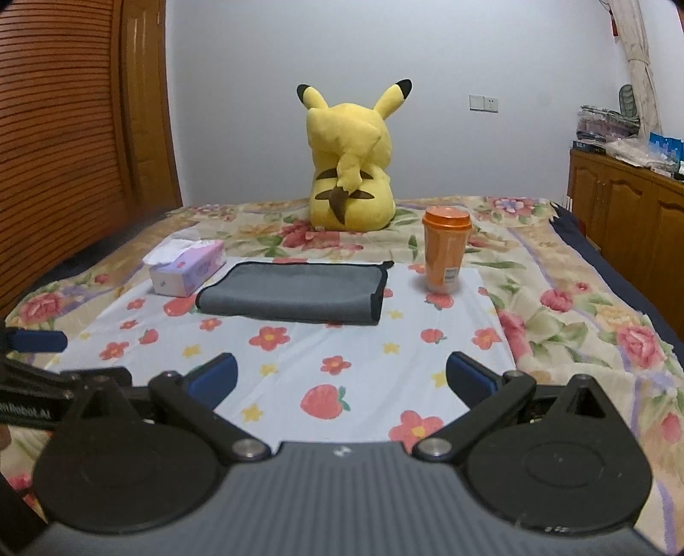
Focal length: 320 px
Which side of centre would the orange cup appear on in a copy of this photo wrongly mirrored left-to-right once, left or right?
Left
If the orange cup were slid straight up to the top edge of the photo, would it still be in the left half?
No
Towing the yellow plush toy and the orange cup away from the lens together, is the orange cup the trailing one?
Yes
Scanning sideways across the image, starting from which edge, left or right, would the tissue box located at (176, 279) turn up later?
Right
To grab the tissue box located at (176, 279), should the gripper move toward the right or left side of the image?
Left
